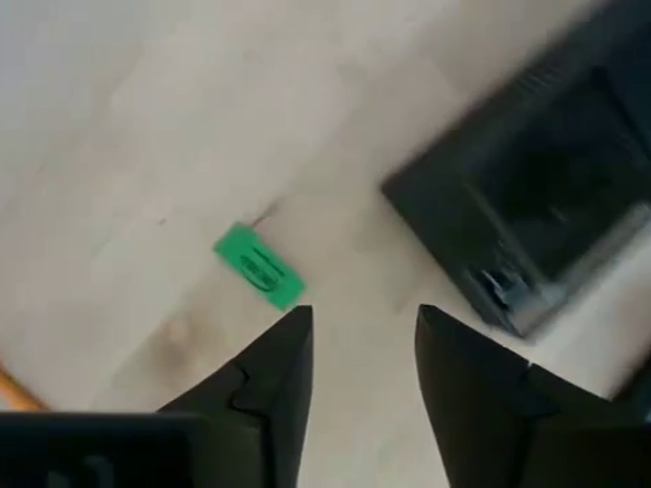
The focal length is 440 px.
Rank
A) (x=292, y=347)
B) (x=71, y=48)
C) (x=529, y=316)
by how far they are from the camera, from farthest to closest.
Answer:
(x=529, y=316)
(x=71, y=48)
(x=292, y=347)

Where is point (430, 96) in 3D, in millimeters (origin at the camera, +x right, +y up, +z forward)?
(58, 81, 245)

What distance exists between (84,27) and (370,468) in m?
0.280

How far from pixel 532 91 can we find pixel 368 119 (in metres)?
0.096

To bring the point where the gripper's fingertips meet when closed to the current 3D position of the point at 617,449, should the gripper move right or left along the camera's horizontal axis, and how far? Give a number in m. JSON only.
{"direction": "right", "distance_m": 0.023}

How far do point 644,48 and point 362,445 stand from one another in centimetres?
28.1

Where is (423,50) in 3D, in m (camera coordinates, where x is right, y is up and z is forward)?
(0.054, 0.106, 0.242)

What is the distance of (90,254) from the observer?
8.60 inches

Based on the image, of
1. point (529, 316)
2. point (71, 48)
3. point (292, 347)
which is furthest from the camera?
point (529, 316)

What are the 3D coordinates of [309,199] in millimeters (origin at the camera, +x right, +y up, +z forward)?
(-9, 24, 237)

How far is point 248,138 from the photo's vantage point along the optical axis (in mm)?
229

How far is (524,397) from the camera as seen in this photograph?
2.51 inches

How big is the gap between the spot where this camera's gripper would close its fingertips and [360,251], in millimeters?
136

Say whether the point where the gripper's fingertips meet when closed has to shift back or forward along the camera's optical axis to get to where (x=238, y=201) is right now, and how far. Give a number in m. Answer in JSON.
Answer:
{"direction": "forward", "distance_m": 0.121}

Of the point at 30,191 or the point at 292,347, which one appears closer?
the point at 292,347

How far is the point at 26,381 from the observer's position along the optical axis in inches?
8.54

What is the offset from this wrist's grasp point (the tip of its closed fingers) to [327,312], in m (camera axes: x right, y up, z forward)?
(-0.006, -0.018, 0.133)

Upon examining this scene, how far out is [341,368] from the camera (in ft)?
0.809

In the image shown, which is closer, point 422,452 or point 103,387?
point 103,387

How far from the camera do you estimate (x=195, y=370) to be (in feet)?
0.762

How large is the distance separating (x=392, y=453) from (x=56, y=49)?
0.918ft

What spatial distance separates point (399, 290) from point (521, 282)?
0.212 feet

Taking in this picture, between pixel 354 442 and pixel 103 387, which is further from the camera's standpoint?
pixel 354 442

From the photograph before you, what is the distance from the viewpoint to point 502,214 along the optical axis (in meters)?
0.247

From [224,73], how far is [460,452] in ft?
0.676

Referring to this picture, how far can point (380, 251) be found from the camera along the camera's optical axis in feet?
0.807

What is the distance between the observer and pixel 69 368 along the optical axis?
0.220 meters
